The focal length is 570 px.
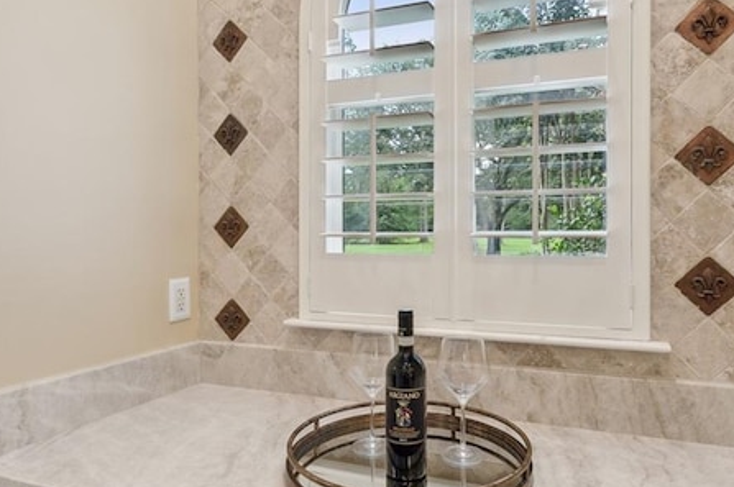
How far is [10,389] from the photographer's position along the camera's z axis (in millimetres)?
1192

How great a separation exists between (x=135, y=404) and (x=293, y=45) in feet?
3.37

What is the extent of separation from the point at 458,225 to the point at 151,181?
828 mm

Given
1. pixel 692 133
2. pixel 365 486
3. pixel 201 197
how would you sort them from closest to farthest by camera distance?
pixel 365 486 → pixel 692 133 → pixel 201 197

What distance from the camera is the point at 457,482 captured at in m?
0.99

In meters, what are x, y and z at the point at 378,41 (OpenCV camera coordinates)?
(0.03, -0.53, 1.46)

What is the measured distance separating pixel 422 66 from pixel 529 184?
1.35 ft

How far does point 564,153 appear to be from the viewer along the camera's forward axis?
1.25 m

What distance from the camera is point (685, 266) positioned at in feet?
3.88

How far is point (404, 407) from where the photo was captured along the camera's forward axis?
101 cm

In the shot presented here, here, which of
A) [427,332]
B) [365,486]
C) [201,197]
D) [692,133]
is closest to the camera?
[365,486]

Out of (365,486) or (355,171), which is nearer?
(365,486)

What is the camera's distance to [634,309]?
3.98ft

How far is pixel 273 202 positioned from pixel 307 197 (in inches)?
4.7

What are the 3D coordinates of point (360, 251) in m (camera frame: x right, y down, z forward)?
(-0.02, 0.02, 1.49)

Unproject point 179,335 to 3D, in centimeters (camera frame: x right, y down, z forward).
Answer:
(-53, 26, 166)

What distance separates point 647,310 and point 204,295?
3.92 feet

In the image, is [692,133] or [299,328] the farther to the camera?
[299,328]

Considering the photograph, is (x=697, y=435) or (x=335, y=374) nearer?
(x=697, y=435)

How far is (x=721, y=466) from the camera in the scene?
1.05 meters

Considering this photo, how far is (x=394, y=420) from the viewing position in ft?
3.35

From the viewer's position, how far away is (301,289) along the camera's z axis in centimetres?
156

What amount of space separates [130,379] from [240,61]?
0.91m
